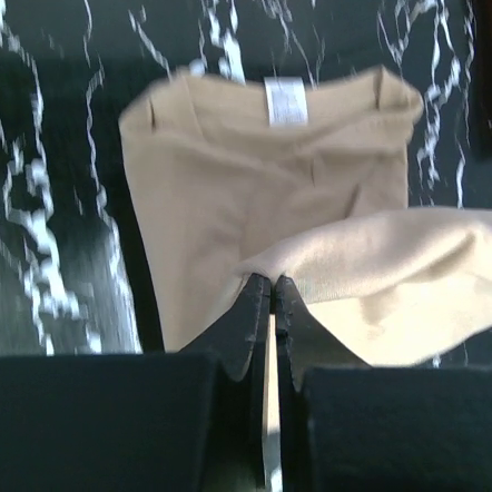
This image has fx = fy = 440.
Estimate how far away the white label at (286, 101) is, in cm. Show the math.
Actual span ≈ 3.2 cm
Edges: (284, 78), (289, 124)
Span in pixels = √((289 − 284)² + (124 − 78)²) = 46 px
Distance from the camera = focal length × actual span / span in pixels = 440 × 3.2 / 46 = 30.6 cm
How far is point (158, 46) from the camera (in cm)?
26.4
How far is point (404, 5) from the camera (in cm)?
35.5
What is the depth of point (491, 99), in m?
0.42
